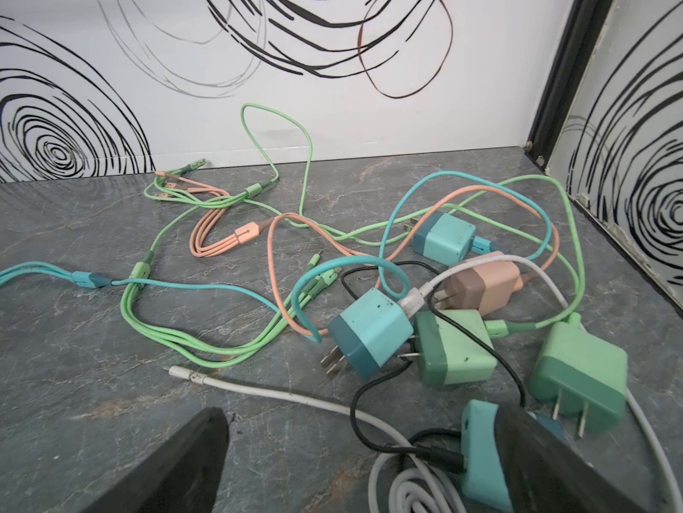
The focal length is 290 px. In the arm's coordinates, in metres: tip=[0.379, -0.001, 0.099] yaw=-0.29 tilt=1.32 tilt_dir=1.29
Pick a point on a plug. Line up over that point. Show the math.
Plug: pixel (580, 369)
Spot straight below the gripper: (366, 486)
Gap right in the picture ≈ 0.126 m
Gap up in the picture ≈ 0.044 m
Picture right, in the arm's axes = (cos(yaw), sin(yaw)) = (cos(-0.29), sin(-0.29)) = (0.958, -0.286)
Picture up, in the arm's axes = (-sin(yaw), cos(yaw)) = (0.286, 0.958)
Move = gap right × picture right + gap up × picture up = 0.126 × (0.958, -0.286) + 0.044 × (0.286, 0.958) = (0.133, 0.006) m
Target = tip + move = (0.379, -0.001) + (0.133, 0.006) = (0.512, 0.005) m
Distance to move = √(0.133² + 0.006²) = 0.133 m
Lined up to begin with (within 0.02 m)? 0.133 ≥ 0.02, so no
